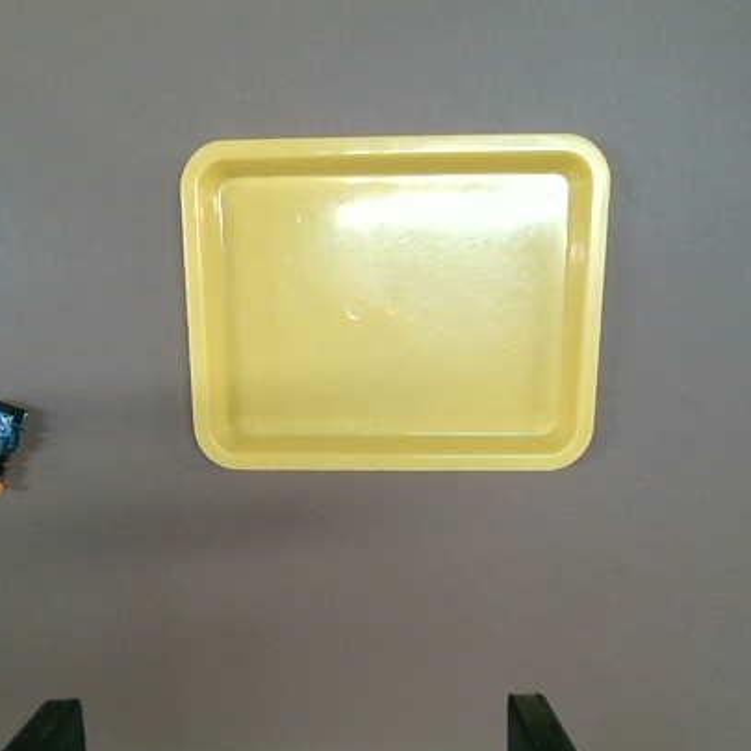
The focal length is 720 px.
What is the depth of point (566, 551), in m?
0.638
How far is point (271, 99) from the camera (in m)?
0.568
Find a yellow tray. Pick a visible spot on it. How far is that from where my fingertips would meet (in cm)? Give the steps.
Where the fingertips would meet: pixel (296, 709), depth ~ 16.4 cm
Yellow tray: pixel (395, 295), depth ~ 59.7 cm
Forward = object depth - fingertip depth = 59.7 - 16.4 = 43.3 cm
Right of the fingertips ~ 5.4 cm
Down from the fingertips ~ -18.6 cm
Distance = sqrt(forward**2 + right**2 + down**2) = sqrt(43.3**2 + 5.4**2 + (-18.6)**2) = 47.4 cm
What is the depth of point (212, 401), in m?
0.605
